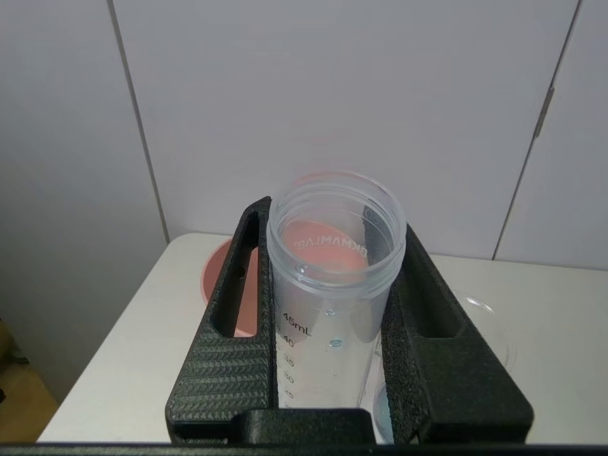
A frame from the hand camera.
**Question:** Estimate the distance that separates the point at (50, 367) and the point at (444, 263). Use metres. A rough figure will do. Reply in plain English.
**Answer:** approx 0.78 m

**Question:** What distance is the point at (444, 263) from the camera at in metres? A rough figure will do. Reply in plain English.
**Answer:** Roughly 0.48 m from the viewpoint.

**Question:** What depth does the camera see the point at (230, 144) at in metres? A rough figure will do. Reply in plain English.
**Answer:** 0.44 m, roughly.

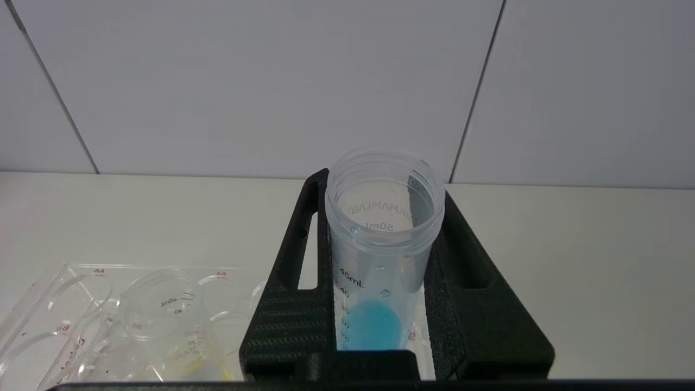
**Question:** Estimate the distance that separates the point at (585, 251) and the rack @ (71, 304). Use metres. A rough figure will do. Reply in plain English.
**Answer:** approx 0.46 m

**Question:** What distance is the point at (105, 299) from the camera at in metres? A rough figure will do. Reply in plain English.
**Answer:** Roughly 0.28 m from the viewpoint.

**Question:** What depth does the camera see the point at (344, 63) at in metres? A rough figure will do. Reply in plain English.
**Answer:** 0.31 m, roughly.

